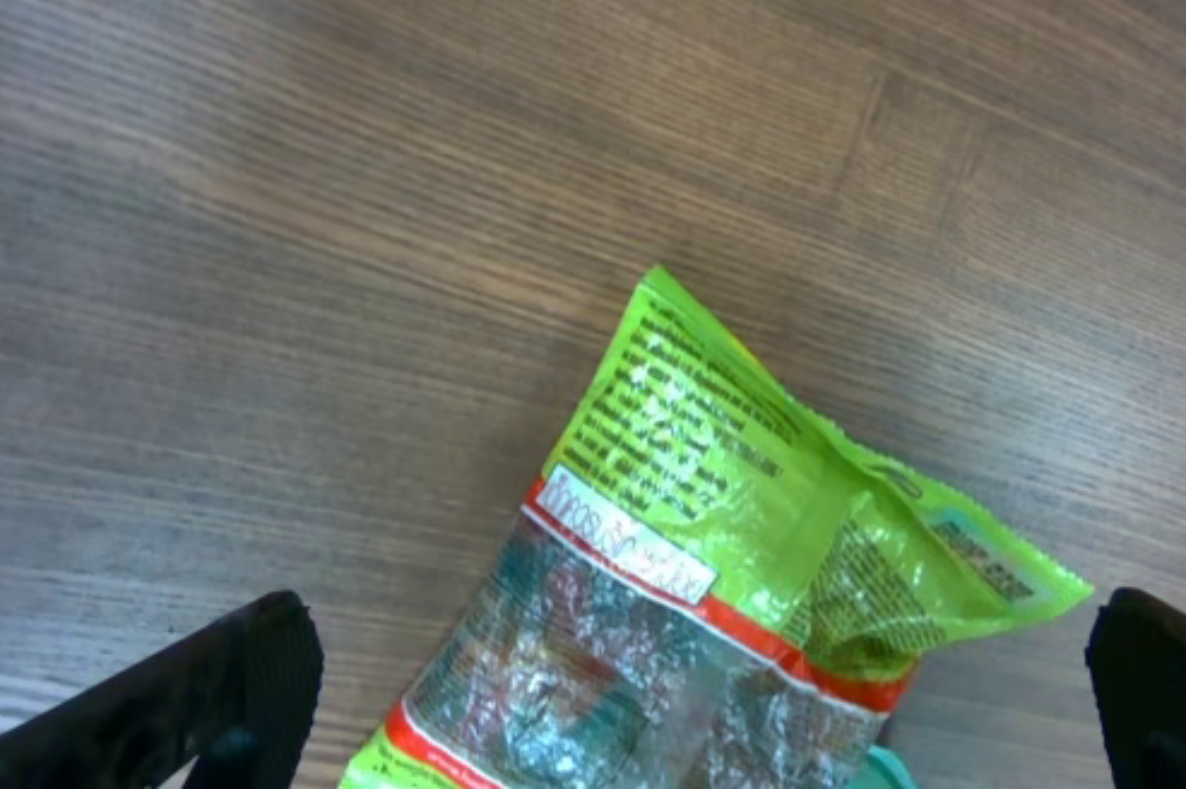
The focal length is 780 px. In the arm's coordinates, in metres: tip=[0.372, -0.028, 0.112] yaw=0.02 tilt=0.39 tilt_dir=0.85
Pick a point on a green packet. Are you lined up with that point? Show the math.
Green packet: at (742, 568)
Going straight down, the gripper lands at: (590, 416)
Gap right in the image ≈ 0.033 m
Gap up in the image ≈ -0.035 m
Image right, in the arm's axes = (cos(yaw), sin(yaw)) = (cos(0.02), sin(0.02)) = (1.000, 0.020)
Image up, in the arm's axes = (-sin(yaw), cos(yaw)) = (-0.020, 1.000)
Move = gap right × image right + gap up × image up = 0.033 × (1.000, 0.020) + (-0.035) × (-0.020, 1.000) = (0.034, -0.034) m
Target = tip + move = (0.372, -0.028) + (0.034, -0.034) = (0.406, -0.062) m
Distance to move = √(0.034² + (-0.034)²) = 0.048 m
Lined up (within 0.02 m)? 0.048 ≥ 0.02, so no
